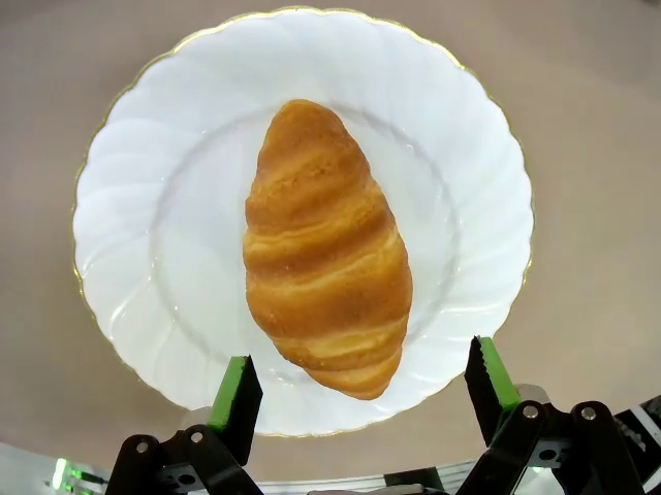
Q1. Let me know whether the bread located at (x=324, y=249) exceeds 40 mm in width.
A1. Yes

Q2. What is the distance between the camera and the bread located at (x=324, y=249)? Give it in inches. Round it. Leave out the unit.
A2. 5

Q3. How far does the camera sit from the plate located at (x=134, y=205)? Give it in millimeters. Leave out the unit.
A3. 146

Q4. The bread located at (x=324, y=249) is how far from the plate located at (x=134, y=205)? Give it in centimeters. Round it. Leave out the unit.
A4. 9

